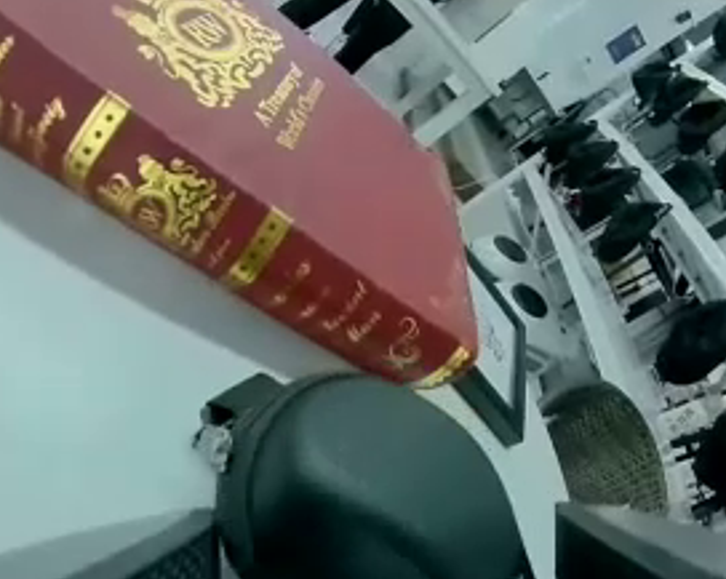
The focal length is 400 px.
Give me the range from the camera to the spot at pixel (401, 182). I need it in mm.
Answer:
about 215 millimeters
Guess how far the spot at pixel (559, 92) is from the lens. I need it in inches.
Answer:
about 164.8 inches
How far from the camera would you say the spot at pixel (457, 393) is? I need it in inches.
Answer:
about 9.5 inches
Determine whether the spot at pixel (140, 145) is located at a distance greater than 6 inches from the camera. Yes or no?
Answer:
no
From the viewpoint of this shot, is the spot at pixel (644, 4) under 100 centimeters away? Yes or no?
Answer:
no
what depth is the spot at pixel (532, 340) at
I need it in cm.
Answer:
about 148.0 centimeters
